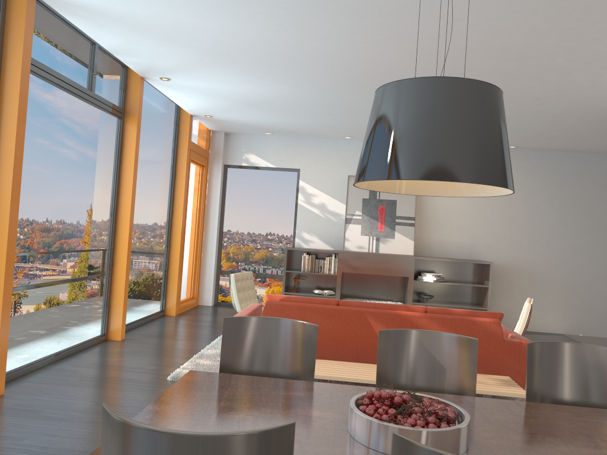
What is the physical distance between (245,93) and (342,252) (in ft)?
10.6

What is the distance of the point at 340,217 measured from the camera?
941cm

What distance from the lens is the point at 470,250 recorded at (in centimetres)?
919

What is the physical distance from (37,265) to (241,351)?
9.78 feet

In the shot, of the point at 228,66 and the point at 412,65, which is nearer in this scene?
the point at 412,65

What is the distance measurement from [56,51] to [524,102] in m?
5.08

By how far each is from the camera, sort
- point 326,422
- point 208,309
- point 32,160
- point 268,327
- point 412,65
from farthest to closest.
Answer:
point 208,309 → point 412,65 → point 32,160 → point 268,327 → point 326,422

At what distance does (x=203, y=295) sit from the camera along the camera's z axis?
945cm

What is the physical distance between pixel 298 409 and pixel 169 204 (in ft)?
21.1

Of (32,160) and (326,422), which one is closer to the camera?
(326,422)

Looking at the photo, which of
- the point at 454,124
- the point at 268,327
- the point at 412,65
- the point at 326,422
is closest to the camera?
the point at 454,124

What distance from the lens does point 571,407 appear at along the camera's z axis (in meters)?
2.37

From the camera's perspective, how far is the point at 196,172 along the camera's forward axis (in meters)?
9.11

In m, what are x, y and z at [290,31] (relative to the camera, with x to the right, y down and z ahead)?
(-0.11, -1.65, 4.55)

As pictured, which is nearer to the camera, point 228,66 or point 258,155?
point 228,66

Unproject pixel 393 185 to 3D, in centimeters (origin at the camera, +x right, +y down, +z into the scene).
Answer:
(37, -16, 216)

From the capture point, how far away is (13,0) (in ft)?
13.3

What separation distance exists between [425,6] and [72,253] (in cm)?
405

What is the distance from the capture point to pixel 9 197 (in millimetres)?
4020

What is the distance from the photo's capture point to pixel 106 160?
5.96 m

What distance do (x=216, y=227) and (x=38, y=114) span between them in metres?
5.01

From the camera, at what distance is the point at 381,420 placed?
1.75m

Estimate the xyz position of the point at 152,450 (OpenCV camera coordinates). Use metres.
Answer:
(-0.33, 0.49, 1.14)
